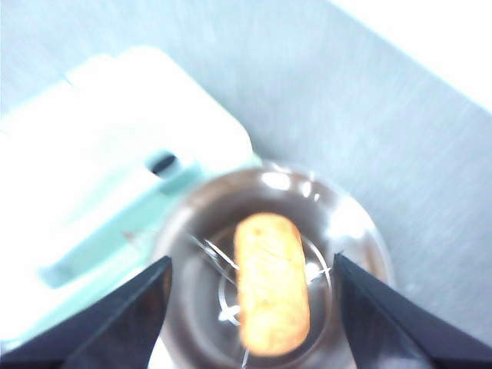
to point at the oval orange-brown potato near (269, 284) how must the gripper move in left right and up down
I need it in cm. right 1.0, then down 6.9
After going 4 cm forward, am I still short of the oval orange-brown potato near (269, 284)? Yes or no? yes
